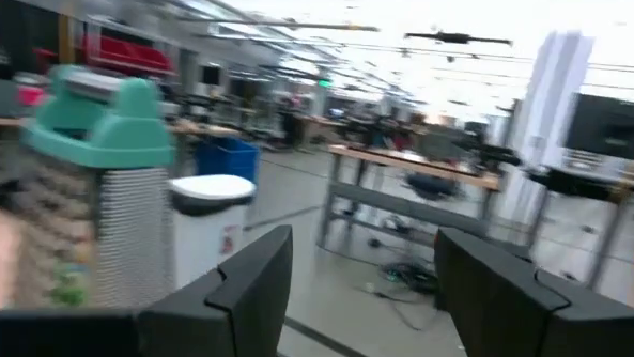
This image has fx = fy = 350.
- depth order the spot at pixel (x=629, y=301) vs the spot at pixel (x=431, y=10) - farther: The spot at pixel (x=431, y=10)
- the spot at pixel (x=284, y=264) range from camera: 0.3 ft
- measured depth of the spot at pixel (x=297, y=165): 17.9 ft
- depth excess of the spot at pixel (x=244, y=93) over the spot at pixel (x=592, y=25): 7.3 ft
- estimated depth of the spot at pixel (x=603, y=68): 11.2 ft
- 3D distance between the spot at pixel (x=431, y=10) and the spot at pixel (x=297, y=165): 9.2 ft
